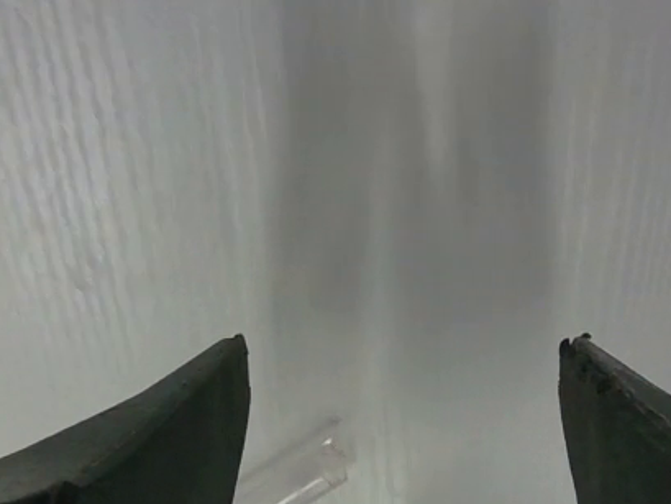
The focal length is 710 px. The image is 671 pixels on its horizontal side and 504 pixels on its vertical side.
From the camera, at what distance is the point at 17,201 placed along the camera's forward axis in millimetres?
162

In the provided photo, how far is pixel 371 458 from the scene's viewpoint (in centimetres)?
18.9

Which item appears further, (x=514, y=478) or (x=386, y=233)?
(x=514, y=478)

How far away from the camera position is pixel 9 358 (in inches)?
6.92

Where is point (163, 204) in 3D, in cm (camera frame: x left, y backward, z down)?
(3.8, -16.3, -1.0)

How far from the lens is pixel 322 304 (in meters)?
0.172

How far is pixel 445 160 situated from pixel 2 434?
0.128m

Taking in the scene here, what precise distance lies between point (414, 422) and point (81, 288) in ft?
0.290

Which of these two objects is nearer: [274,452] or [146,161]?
[146,161]

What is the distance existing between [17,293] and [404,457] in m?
0.104

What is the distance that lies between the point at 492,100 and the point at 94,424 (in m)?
0.104

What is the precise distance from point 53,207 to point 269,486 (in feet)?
0.295

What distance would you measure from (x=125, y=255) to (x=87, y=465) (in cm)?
8.8

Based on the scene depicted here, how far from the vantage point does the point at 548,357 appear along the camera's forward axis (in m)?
0.179

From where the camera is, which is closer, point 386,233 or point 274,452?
point 386,233

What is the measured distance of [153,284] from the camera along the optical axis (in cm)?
17.0

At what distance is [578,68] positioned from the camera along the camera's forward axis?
0.152 meters

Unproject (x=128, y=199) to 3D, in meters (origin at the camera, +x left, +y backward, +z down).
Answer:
(0.045, -0.162, -0.011)

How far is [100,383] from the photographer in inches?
7.04

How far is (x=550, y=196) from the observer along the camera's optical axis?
163mm

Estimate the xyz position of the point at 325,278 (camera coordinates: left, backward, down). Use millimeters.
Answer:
(2, -170, 6)
